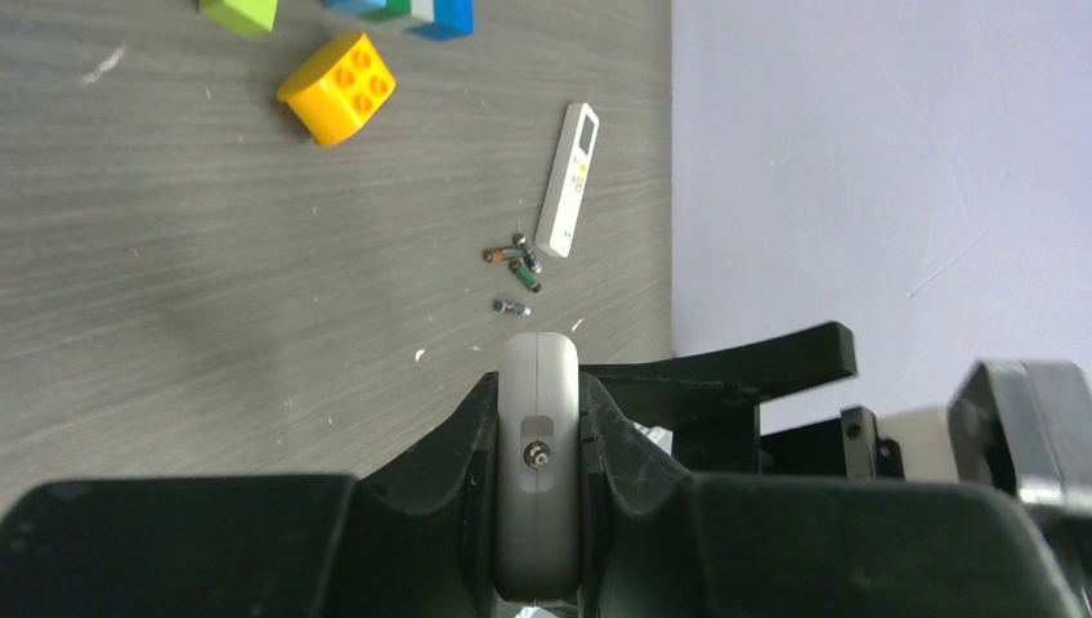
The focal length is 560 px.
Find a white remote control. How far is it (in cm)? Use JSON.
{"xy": [581, 121], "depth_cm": 54.0}
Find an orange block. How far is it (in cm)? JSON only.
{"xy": [339, 86], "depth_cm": 29.1}
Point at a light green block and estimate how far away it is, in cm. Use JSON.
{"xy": [251, 25], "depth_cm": 27.0}
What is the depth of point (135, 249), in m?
0.253
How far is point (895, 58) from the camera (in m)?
0.651
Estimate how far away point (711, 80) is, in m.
0.759
